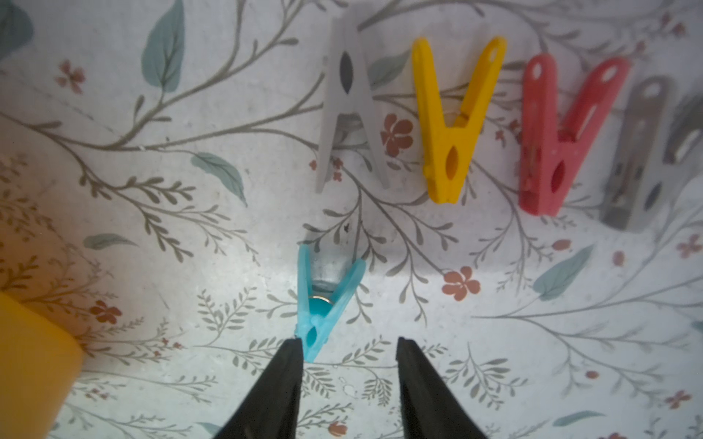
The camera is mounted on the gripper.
**Is the spot at pixel column 608, row 203 further away from the camera than the spot at pixel column 191, row 407?**
no

**How distant is the spot at pixel column 608, row 203 from the spot at pixel column 616, row 92 in m? Number only.**
0.047

**What's the distance between the spot at pixel column 572, row 202 and the spot at pixel column 65, row 326 in m? Number only.**
0.257

**distance the spot at pixel column 191, row 407 and the spot at pixel column 178, row 107
[m] Number only.**
0.158

